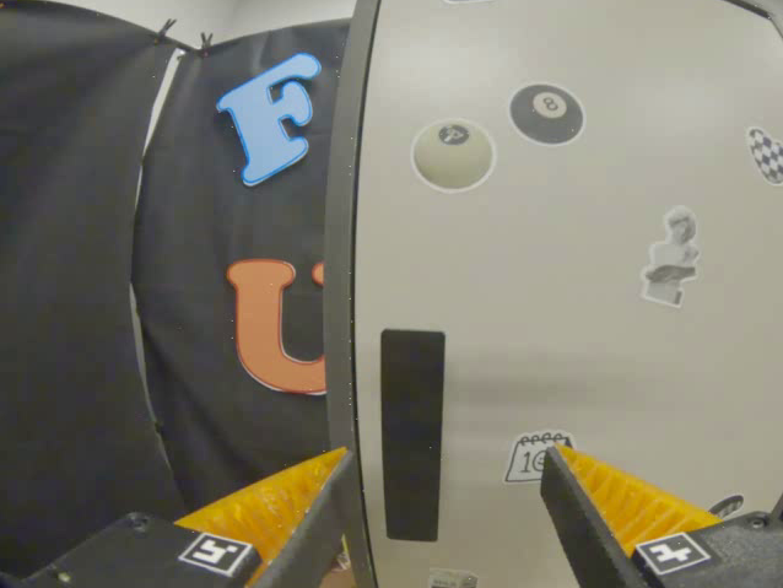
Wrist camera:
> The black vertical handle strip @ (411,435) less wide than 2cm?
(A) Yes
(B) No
B
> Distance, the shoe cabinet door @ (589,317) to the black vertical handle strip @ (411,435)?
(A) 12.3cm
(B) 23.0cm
A
